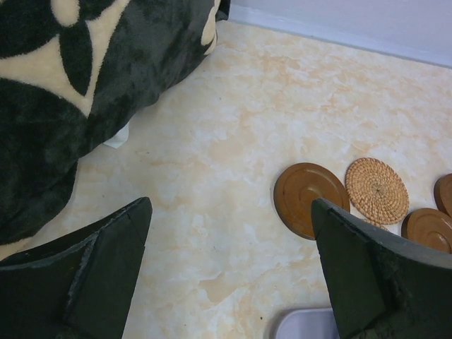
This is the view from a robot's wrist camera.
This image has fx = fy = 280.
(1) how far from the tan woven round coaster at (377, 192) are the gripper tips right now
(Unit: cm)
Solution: around 34.1 centimeters
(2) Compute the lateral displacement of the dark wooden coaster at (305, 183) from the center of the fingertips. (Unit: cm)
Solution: 10.3 centimeters right
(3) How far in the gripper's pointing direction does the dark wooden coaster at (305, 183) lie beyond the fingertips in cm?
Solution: around 15.3 centimeters
